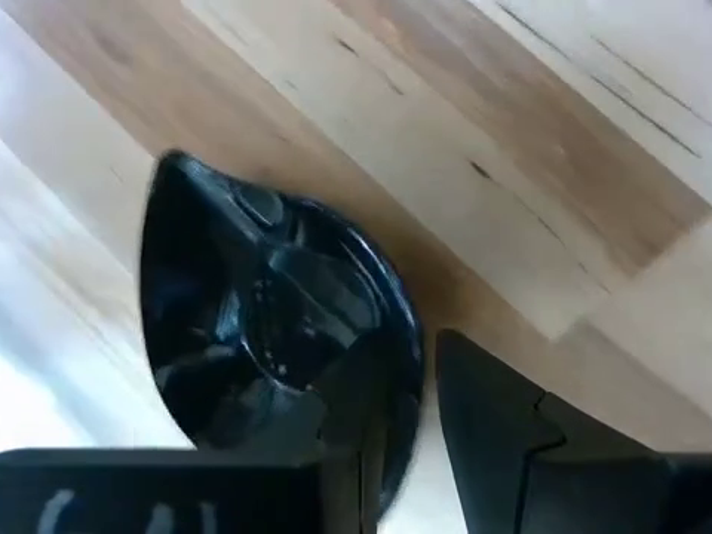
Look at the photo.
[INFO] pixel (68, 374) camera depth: 8.4in
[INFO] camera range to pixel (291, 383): 5.1in
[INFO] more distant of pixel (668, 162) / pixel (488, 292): pixel (488, 292)
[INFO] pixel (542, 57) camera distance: 4.0in
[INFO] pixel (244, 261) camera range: 5.0in
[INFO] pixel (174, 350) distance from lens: 5.3in
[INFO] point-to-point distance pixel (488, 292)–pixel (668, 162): 1.9in
